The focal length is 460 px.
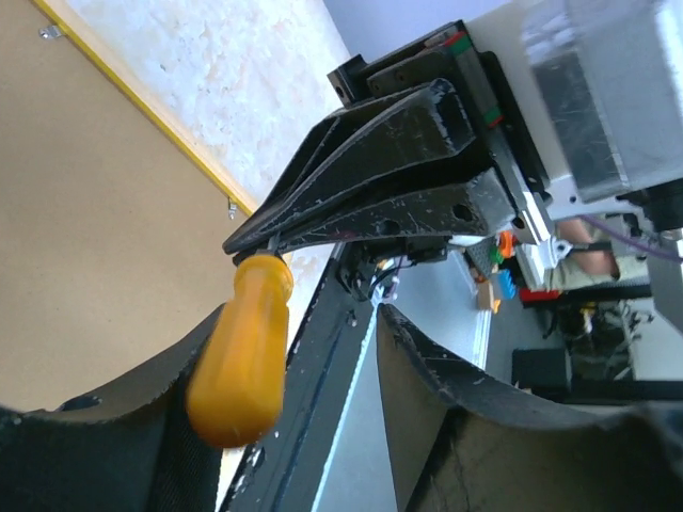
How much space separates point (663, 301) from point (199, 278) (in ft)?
3.794

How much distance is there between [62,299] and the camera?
307 mm

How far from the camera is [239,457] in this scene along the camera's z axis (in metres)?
0.435

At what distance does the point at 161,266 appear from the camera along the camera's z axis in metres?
0.381

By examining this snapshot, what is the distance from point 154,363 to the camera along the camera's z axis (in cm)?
9.5

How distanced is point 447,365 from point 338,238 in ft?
0.328

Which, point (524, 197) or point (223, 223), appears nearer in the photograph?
point (524, 197)

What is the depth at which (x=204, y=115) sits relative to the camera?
1.502 ft

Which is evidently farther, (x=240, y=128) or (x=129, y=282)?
(x=240, y=128)

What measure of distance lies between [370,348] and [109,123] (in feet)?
1.483

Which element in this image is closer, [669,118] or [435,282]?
[669,118]

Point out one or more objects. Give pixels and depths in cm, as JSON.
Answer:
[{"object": "orange handle", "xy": [242, 340], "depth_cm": 9.5}]

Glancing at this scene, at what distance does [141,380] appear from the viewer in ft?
0.278

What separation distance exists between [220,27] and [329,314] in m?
0.361

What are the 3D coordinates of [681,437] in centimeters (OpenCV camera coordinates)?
(2.5, 1.3, 3.6)

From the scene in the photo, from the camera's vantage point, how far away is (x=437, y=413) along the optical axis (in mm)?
82

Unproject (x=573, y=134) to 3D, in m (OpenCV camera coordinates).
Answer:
(0.050, -0.026, 0.103)

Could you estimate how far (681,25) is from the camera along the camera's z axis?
8.8 cm
